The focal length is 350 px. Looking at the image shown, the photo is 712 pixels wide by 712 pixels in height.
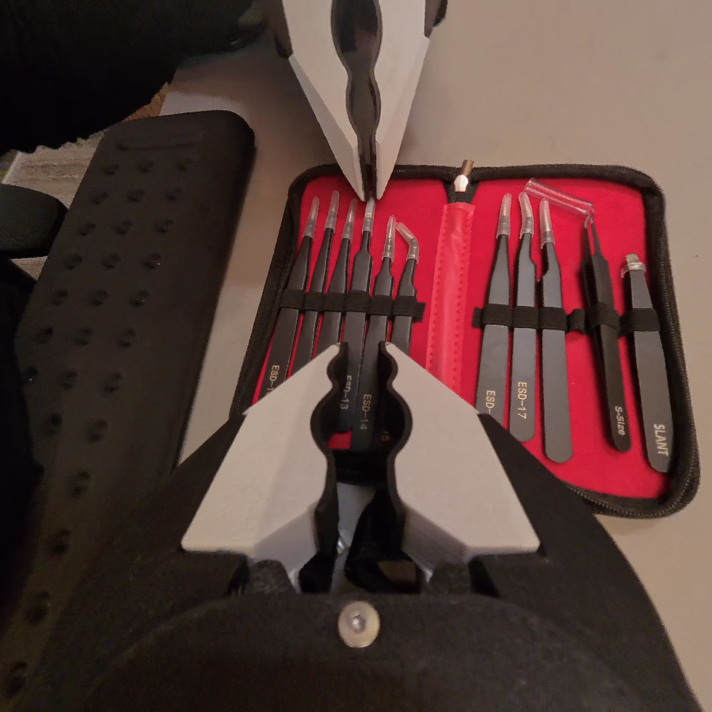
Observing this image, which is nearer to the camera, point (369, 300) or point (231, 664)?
point (231, 664)

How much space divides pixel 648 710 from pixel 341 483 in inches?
4.52

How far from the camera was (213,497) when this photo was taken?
0.231 feet

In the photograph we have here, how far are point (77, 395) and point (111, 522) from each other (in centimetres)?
6.0

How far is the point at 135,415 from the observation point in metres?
0.154

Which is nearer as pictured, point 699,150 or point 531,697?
point 531,697

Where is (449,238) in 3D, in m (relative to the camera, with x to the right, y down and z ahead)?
(0.047, -0.058, 0.181)

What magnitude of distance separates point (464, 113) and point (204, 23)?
194 mm

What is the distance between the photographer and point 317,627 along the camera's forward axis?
0.046 m

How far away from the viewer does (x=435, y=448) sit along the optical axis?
8.2 cm

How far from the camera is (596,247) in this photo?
164 mm

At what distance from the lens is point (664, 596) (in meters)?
0.117

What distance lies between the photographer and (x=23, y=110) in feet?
0.893

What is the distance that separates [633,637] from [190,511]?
7.6 centimetres

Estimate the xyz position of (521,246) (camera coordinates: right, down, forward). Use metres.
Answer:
(0.079, -0.051, 0.170)

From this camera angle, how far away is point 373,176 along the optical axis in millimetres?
186

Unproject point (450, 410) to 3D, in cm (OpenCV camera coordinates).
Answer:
(2.6, 1.5, 9.4)

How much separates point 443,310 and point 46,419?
0.605 feet

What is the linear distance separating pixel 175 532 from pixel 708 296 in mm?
220

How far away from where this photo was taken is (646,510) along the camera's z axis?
0.398 feet
